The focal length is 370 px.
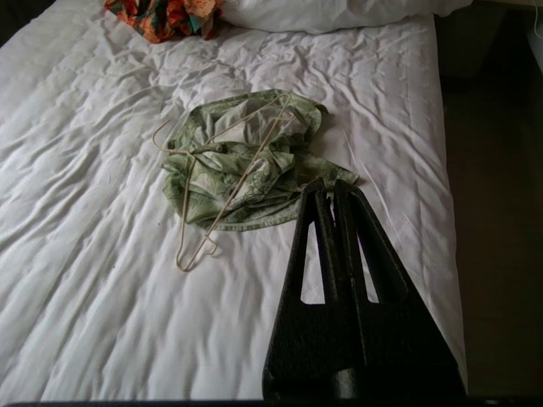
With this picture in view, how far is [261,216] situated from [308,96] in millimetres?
364

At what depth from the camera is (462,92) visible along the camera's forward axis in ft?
6.193

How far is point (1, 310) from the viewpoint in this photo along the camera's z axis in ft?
1.881

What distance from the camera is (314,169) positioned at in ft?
2.302

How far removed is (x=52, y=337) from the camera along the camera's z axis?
54.8cm

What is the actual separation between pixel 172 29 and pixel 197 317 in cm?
80.8

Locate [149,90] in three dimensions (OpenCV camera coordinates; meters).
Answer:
(-0.290, -0.271, 0.897)

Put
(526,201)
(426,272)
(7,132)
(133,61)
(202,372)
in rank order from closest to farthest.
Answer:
(202,372) < (426,272) < (7,132) < (133,61) < (526,201)

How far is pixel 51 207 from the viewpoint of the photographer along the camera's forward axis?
69.0cm

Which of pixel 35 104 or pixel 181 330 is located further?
pixel 35 104

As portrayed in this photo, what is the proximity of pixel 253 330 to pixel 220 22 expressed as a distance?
35.43 inches

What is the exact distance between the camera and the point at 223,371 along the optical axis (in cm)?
50.6

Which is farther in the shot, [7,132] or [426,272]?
[7,132]

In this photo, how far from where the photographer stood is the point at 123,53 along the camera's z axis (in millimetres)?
993

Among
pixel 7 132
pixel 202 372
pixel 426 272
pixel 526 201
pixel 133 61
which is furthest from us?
pixel 526 201

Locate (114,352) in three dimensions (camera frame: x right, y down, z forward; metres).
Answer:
(-0.220, 0.210, 0.530)

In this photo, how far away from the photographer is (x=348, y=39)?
3.306 feet

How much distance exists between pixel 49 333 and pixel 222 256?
26.6 cm

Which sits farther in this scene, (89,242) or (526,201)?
(526,201)

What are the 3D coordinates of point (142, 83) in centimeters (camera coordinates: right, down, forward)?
(-31.0, -29.2, 91.3)

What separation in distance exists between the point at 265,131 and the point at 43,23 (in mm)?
822

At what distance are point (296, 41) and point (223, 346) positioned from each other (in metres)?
0.830

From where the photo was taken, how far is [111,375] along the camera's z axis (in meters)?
0.512
